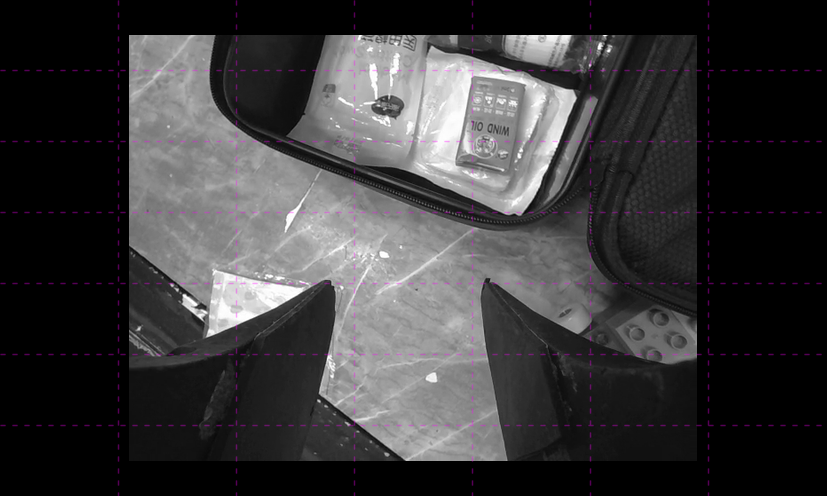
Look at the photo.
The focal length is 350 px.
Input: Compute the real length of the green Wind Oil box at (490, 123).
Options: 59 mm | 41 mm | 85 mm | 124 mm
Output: 59 mm
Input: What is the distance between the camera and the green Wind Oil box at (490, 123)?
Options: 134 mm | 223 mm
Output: 223 mm
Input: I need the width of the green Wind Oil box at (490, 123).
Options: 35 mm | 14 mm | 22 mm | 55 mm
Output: 35 mm
